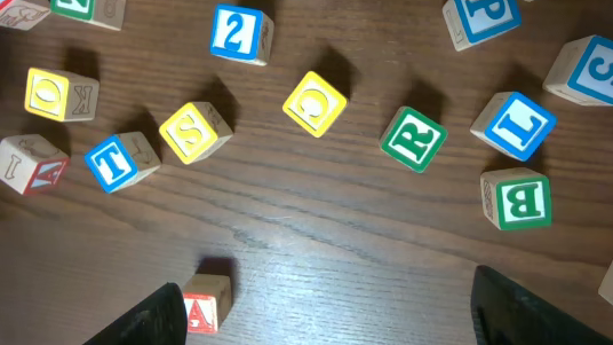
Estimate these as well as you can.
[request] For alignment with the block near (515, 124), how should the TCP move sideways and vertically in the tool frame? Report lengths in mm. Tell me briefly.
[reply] Slide 113 mm right and 7 mm up.
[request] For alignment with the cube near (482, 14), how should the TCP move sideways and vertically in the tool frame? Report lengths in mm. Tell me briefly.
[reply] Slide 91 mm right and 64 mm up.
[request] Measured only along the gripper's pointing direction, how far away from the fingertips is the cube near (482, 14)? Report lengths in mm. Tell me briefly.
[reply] Still 150 mm.
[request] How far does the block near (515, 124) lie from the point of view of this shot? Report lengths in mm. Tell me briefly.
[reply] That's 211 mm.
